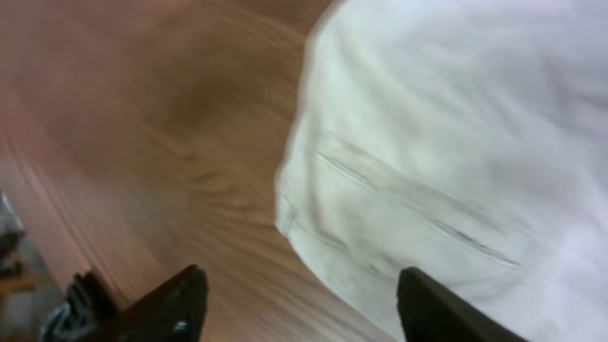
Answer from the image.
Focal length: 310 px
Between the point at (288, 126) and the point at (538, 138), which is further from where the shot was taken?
point at (288, 126)

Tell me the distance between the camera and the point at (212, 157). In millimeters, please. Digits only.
315

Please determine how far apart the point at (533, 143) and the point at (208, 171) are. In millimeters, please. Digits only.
273

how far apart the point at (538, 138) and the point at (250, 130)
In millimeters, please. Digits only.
227

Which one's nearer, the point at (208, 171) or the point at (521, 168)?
point at (521, 168)

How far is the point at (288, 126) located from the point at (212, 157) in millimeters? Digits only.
90

